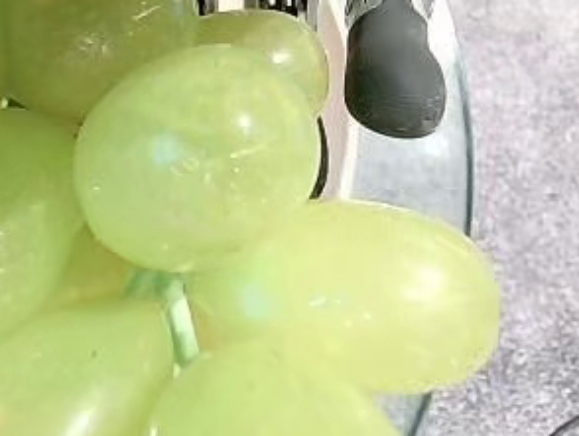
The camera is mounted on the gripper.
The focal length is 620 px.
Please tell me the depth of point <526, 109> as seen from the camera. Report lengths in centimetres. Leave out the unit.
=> 68.8
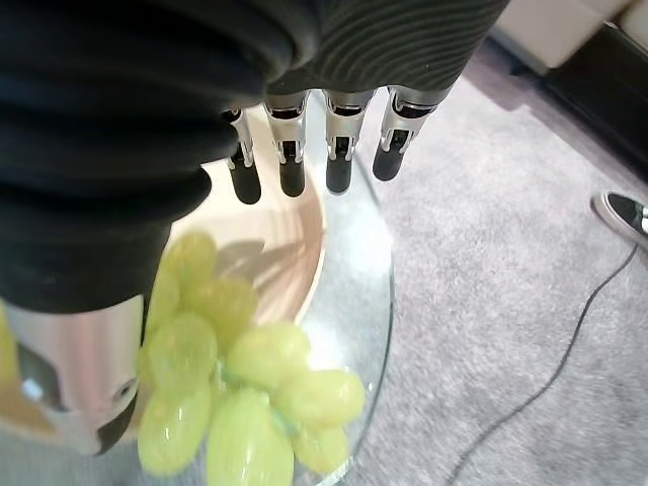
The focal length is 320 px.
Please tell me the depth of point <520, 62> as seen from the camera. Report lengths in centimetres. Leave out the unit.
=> 96.6
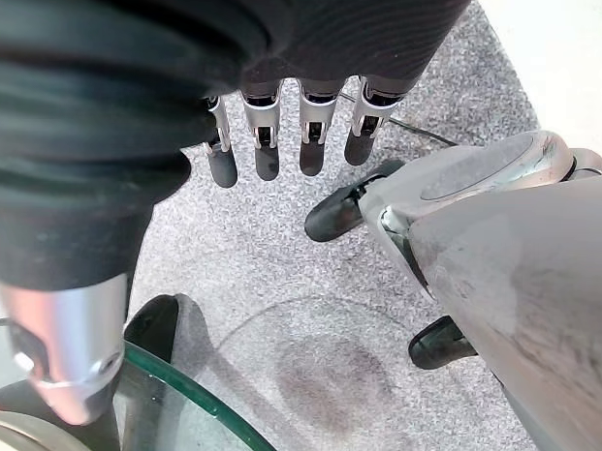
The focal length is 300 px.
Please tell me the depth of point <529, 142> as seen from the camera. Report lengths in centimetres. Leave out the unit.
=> 19.1
